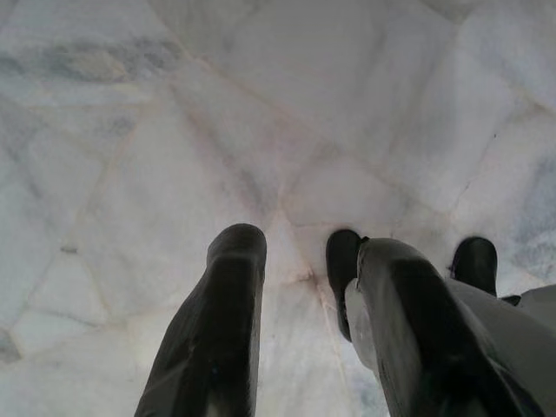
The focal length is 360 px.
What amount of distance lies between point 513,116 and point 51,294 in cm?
92.4

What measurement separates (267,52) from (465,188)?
1.420ft

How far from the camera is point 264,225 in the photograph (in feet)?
2.128

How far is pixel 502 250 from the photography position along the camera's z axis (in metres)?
0.629

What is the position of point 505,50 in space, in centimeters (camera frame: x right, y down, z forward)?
(39.7, -28.2, 61.9)

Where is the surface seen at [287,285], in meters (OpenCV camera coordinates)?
(0.013, 0.138, 0.649)

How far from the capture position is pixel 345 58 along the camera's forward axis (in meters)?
0.631

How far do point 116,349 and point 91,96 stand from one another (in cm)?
48.7

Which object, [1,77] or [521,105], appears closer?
[521,105]

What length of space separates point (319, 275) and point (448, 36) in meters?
0.488

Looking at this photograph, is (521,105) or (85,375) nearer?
(521,105)

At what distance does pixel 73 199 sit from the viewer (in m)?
0.674

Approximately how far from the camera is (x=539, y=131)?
0.620 m

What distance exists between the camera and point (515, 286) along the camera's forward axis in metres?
0.630

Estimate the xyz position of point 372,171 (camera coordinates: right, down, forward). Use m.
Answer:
(0.164, -0.069, 0.634)

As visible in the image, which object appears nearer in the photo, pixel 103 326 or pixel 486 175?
pixel 486 175

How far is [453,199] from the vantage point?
630mm

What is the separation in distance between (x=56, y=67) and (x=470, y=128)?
777 mm

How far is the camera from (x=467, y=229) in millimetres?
630

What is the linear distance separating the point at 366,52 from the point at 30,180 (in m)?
0.677

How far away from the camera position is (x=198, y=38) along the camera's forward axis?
0.646 meters
